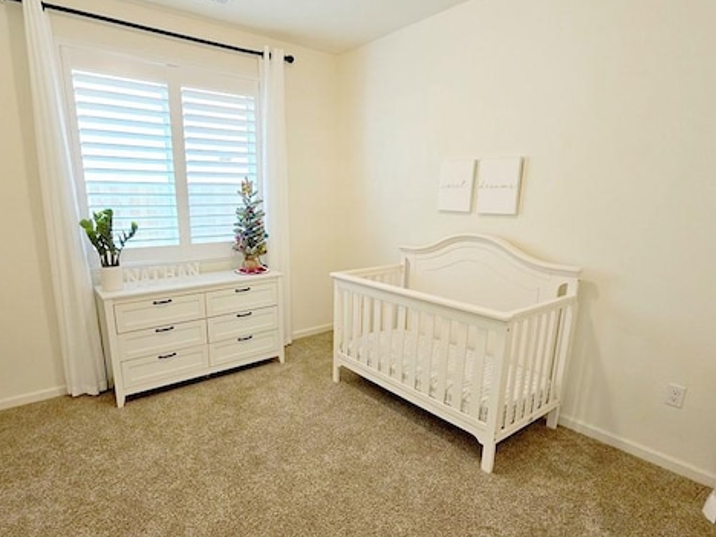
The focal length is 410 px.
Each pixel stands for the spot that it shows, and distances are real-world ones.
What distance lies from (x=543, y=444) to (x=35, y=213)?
324 centimetres

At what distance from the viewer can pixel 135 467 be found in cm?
186

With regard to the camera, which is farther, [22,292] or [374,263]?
[374,263]

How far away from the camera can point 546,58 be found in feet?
7.97

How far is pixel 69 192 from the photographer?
2340mm

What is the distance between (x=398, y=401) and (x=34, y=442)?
6.99 feet

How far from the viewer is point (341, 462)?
1998 millimetres

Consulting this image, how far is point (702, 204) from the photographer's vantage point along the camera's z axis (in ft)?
6.51

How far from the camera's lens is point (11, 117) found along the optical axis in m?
2.23

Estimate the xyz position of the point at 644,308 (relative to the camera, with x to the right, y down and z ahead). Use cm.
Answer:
(139, 21, 217)

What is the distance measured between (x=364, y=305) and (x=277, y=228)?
3.72 feet

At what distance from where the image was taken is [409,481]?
1.89m

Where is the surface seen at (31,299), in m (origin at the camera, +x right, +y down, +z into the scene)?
(-2.06, 0.19, 2.36)

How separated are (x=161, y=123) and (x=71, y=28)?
2.24 feet

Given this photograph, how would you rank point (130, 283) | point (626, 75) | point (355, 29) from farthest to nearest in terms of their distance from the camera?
point (355, 29)
point (130, 283)
point (626, 75)

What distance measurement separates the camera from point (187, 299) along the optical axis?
2.65 m

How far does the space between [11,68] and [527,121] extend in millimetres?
2941

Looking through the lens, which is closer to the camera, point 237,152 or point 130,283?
point 130,283

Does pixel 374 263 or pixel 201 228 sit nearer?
pixel 201 228

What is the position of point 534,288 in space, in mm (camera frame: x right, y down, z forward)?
(1003, 130, 2492)

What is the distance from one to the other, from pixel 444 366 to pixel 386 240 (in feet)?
5.12

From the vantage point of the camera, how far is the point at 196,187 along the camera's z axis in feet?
9.92

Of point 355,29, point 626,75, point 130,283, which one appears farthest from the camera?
point 355,29
